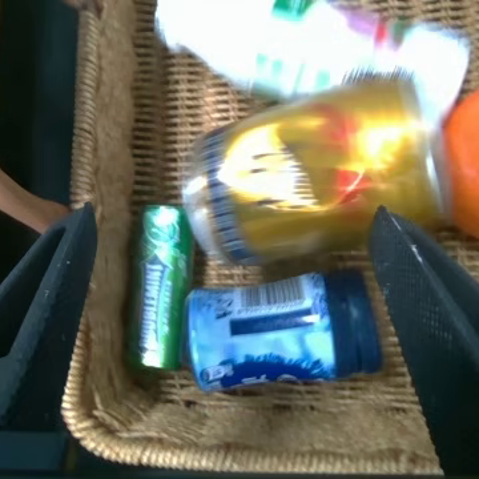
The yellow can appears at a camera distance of 6.5 inches.
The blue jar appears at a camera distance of 7.4 inches.
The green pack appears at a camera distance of 8.8 inches.
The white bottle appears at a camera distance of 7.6 inches.
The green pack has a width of 1.2 inches.
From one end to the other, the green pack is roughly 3.3 inches.
